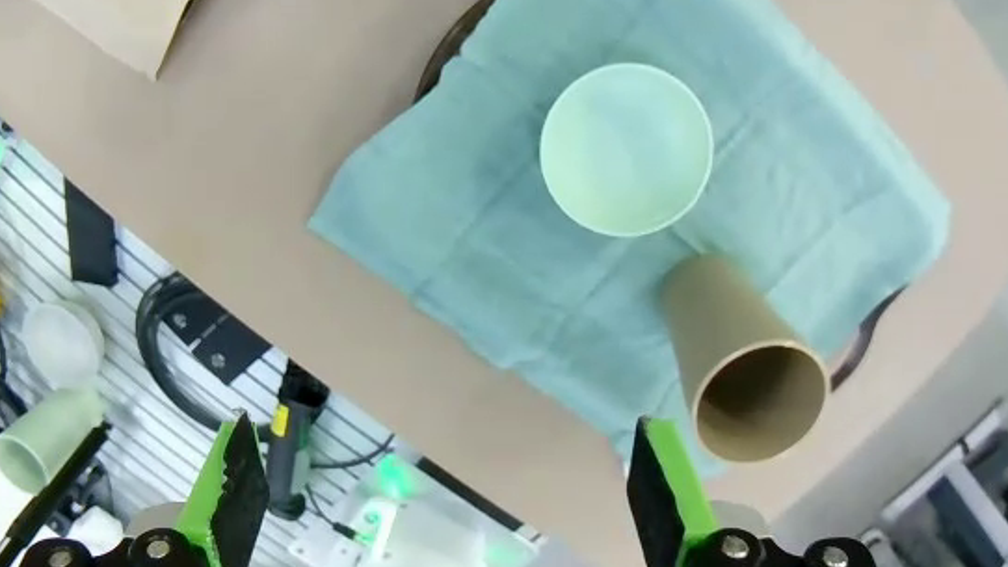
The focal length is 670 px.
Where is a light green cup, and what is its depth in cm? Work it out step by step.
Pixel: (625, 134)
Opposite edges: (565, 211), (687, 89)
Size in pixels = sqrt((687 - 565)^2 + (211 - 89)^2) = 173 px
Real size ≈ 11.3 cm
Depth = focal length * real size / size in pixels = 670 * 11.3 / 173 = 43.8 cm
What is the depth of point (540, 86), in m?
0.455
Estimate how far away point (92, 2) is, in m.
0.468
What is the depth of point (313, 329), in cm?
55.4
